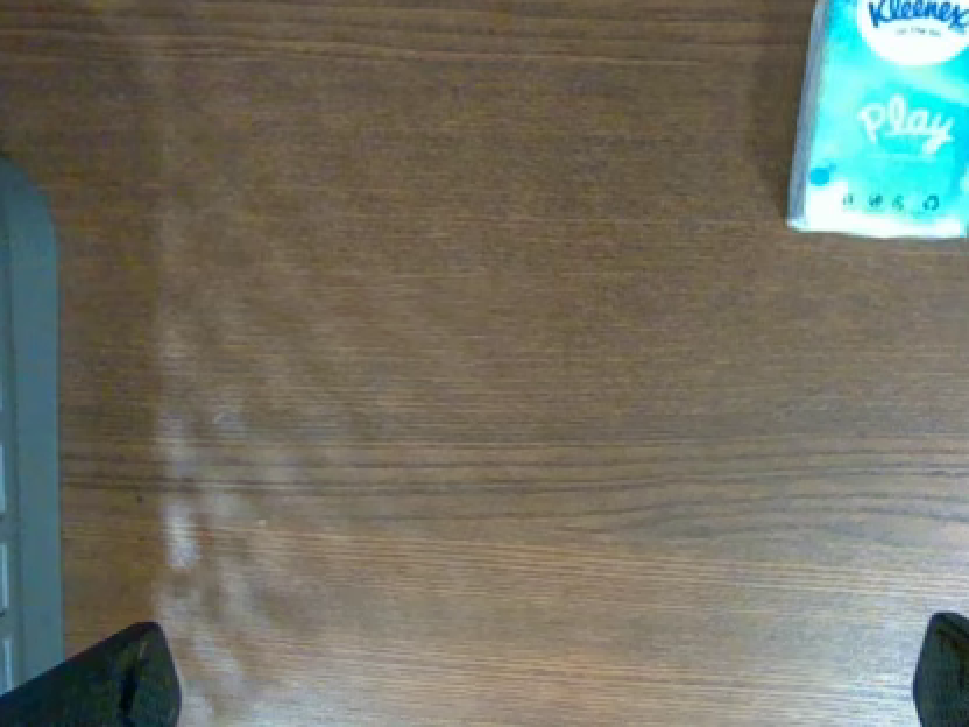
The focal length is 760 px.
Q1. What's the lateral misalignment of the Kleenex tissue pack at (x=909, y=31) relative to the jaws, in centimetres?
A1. 11 right

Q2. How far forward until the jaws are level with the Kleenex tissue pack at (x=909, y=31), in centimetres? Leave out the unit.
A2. 18

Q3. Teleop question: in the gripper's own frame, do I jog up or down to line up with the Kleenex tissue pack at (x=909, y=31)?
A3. up

